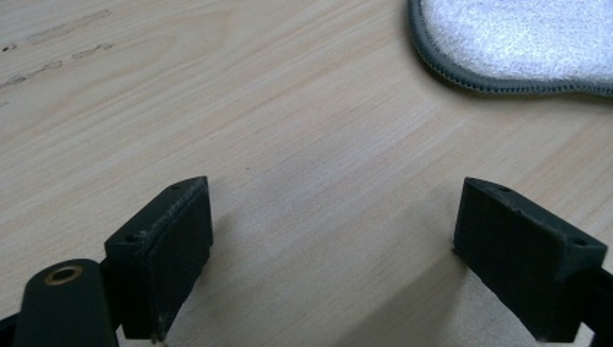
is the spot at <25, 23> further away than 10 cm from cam yes
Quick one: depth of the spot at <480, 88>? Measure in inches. 5.3 in
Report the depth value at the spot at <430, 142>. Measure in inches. 5.0 in
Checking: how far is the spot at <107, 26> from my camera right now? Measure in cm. 15.5 cm
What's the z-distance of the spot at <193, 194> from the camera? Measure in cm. 8.2 cm
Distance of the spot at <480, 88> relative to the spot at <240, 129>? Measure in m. 0.103 m
